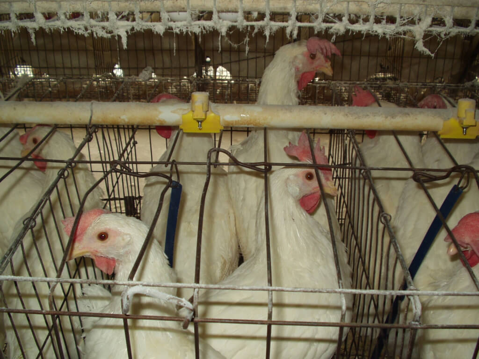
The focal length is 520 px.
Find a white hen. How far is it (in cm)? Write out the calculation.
Pixel: (251, 147)
Edge pixels: (241, 251), (304, 40)
Span in the image = sqrt((304 - 241)^2 + (251 - 40)^2) = 220 px
True span: about 31.2 cm
Distance from the camera = focal length * true span / span in the image = 520 * 31.2 / 220 = 73.7 cm
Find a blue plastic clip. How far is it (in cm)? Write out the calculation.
Pixel: (172, 220)
Edge pixels: (170, 265), (176, 182)
Span in the image = sqrt((176 - 170)^2 + (265 - 182)^2) = 83 px
True span: about 8.7 cm
Distance from the camera = focal length * true span / span in the image = 520 * 8.7 / 83 = 54.5 cm
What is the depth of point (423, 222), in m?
0.622
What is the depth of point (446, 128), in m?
0.472
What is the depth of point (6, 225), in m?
0.701
